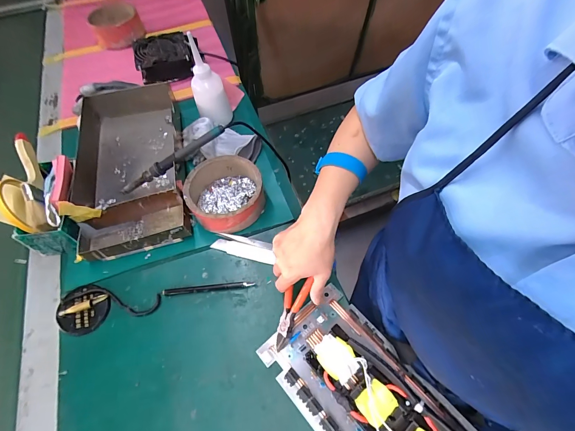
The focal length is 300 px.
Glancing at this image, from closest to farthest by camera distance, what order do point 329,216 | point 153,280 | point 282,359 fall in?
point 329,216
point 282,359
point 153,280

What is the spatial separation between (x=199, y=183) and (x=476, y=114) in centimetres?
42.5

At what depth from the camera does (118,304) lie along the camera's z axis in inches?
17.10

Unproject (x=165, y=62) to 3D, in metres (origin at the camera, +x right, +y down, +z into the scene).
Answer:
(-0.268, -0.337, 0.659)

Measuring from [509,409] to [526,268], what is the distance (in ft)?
0.361

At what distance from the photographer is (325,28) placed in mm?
1129

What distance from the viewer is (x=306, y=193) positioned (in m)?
1.192

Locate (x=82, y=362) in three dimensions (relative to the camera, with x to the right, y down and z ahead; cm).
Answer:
(-27.1, 19.4, 39.6)

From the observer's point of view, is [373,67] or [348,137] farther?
[373,67]

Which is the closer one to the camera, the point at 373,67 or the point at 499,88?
the point at 499,88

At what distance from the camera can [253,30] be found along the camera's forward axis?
958 millimetres

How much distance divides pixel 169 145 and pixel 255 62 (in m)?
0.659

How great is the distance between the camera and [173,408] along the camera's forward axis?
37.0 centimetres

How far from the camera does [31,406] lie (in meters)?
0.374

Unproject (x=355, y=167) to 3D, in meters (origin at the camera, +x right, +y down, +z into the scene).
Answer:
(0.083, -0.059, 0.368)

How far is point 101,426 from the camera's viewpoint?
0.363 meters

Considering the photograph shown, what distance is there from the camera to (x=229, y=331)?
1.362 feet

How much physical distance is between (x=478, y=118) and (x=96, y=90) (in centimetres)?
63.0

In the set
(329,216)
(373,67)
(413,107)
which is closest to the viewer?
(413,107)

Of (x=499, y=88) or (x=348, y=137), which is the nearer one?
(x=499, y=88)

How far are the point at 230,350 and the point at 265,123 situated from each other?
1.152m

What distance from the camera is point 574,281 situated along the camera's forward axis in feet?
0.529

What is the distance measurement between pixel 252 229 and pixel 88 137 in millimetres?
382
